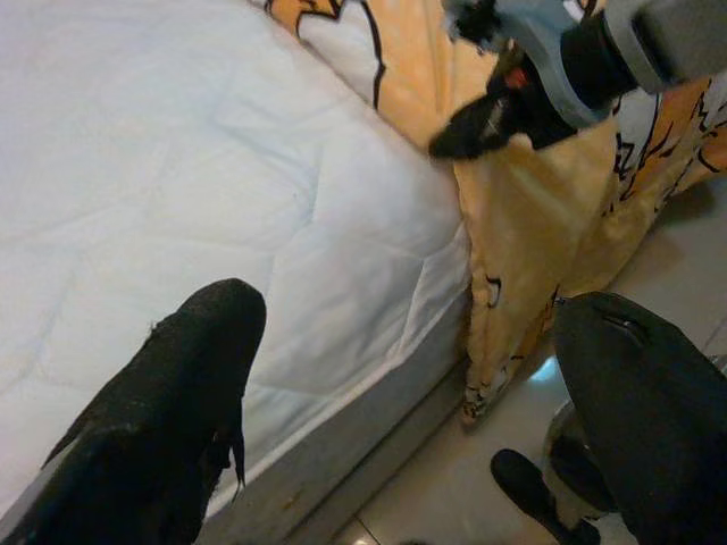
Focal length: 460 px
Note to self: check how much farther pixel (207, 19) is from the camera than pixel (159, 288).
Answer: 156 millimetres
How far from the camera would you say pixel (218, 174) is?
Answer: 337 millimetres
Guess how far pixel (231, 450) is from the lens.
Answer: 89 millimetres
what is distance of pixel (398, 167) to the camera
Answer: 355 millimetres
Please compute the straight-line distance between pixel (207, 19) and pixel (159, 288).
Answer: 301 millimetres
